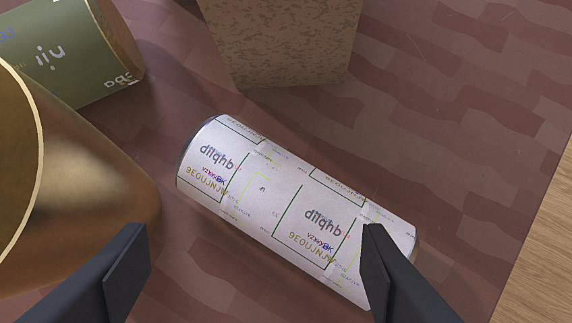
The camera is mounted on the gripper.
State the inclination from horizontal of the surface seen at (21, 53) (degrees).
24
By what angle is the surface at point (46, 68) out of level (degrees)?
44
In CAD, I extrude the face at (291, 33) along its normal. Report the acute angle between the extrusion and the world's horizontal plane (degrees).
0
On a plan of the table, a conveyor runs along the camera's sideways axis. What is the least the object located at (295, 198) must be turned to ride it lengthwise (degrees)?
32
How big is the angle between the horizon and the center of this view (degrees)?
78
